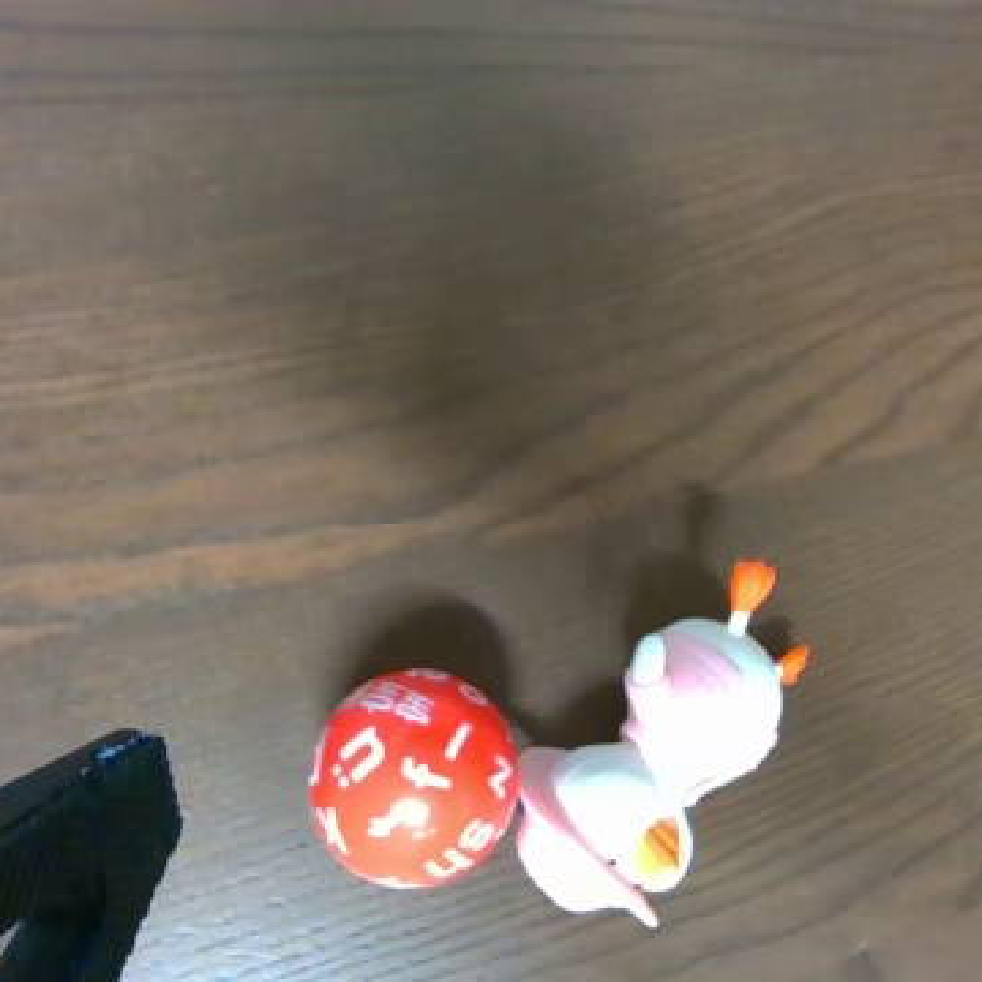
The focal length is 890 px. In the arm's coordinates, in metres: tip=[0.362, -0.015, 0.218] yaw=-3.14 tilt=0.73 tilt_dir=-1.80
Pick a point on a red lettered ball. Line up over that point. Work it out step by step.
Red lettered ball: pixel (418, 778)
Where the gripper would land: (458, 766)
Gap right in the image ≈ -0.011 m
Gap up in the image ≈ -0.003 m
Image right, in the arm's axes = (cos(yaw), sin(yaw)) = (cos(-3.14), sin(-3.14)) = (-1.000, -0.002)
Image up, in the arm's axes = (-sin(yaw), cos(yaw)) = (0.002, -1.000)
Move = gap right × image right + gap up × image up = -0.011 × (-1.000, -0.002) + (-0.003) × (0.002, -1.000) = (0.011, 0.003) m
Target = tip + move = (0.362, -0.015) + (0.011, 0.003) = (0.373, -0.012) m
Distance to move = √(0.011² + 0.003²) = 0.011 m
Lined up to begin with (within 0.02 m)? 0.011 < 0.02, so yes
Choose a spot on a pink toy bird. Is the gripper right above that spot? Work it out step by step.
Pink toy bird: pixel (666, 751)
Where the gripper would land: (458, 766)
Gap right in the image ≈ 0.067 m
Gap up in the image ≈ 0.005 m
Image right, in the arm's axes = (cos(yaw), sin(yaw)) = (cos(-3.14), sin(-3.14)) = (-1.000, -0.002)
Image up, in the arm's axes = (-sin(yaw), cos(yaw)) = (0.002, -1.000)
Move = gap right × image right + gap up × image up = 0.067 × (-1.000, -0.002) + 0.005 × (0.002, -1.000) = (-0.067, -0.005) m
Target = tip + move = (0.362, -0.015) + (-0.067, -0.005) = (0.295, -0.020) m
Distance to move = √((-0.067)² + (-0.005)²) = 0.067 m
Lined up (within 0.02 m)? 0.067 ≥ 0.02, so no
